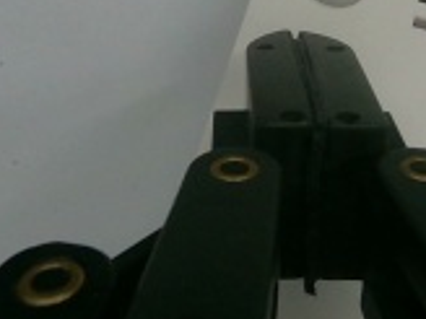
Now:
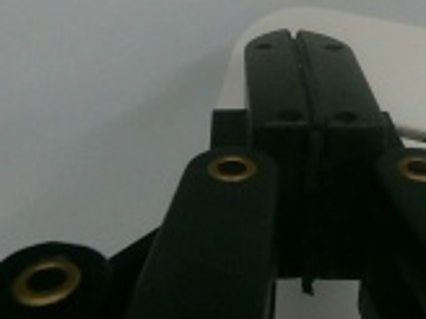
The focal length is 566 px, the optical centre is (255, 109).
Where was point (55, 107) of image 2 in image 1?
out of view
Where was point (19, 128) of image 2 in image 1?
out of view
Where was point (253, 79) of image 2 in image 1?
on the gripper
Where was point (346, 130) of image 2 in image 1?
on the gripper
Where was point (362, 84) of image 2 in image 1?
on the gripper
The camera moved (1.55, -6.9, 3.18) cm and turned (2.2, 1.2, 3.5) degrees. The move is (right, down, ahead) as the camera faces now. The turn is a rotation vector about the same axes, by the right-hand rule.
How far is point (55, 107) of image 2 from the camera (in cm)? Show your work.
Same point in image 1: out of view, so can't triangulate
Depth ≈ 14.7 cm
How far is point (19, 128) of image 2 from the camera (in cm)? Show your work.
Same point in image 1: out of view, so can't triangulate
Depth ≈ 14.5 cm
